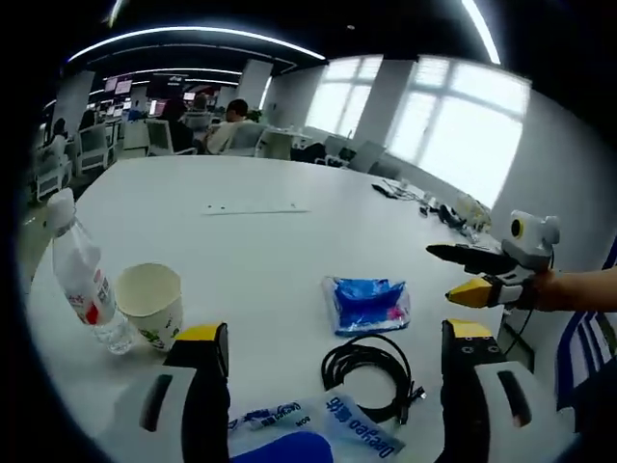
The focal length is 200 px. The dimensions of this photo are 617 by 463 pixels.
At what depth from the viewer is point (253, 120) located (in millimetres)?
2907

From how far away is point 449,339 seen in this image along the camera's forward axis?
0.267 feet

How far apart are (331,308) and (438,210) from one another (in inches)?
44.00

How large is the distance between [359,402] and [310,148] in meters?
2.705

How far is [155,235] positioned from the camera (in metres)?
0.281

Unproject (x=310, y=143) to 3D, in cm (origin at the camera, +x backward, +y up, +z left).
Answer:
(-309.2, 155.8, 28.9)

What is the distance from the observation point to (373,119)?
270.3 centimetres

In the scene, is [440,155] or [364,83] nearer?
[440,155]

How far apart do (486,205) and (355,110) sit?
8.497ft

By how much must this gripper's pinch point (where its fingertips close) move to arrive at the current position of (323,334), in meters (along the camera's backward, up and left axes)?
(-0.125, -0.076, 0.004)

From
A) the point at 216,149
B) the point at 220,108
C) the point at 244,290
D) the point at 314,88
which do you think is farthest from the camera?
the point at 220,108

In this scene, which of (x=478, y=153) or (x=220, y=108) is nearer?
(x=478, y=153)

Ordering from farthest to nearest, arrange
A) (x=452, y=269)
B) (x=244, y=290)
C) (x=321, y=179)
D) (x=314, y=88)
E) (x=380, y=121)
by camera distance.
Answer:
(x=314, y=88), (x=380, y=121), (x=321, y=179), (x=452, y=269), (x=244, y=290)

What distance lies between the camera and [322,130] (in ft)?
12.012

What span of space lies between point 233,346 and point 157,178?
60.5 centimetres

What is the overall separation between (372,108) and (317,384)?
339.8 centimetres

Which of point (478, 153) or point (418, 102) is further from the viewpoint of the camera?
point (418, 102)

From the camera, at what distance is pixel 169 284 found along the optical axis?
146mm

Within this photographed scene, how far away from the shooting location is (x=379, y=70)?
2.431 meters

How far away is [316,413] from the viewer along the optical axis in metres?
0.143

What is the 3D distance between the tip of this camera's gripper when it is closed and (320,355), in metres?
0.133

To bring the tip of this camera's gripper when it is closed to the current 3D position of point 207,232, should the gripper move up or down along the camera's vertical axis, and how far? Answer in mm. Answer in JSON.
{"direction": "up", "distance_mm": 61}

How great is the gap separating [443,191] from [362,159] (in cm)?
102.4

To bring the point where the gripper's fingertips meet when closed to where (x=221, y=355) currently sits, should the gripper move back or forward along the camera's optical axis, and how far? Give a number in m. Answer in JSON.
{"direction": "back", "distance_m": 0.049}

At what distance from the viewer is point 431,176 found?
2179 mm

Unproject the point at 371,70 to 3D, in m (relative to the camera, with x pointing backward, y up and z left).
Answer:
(-2.600, 2.901, -0.748)

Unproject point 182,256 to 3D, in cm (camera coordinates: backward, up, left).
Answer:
(-27.4, -3.0, 24.1)
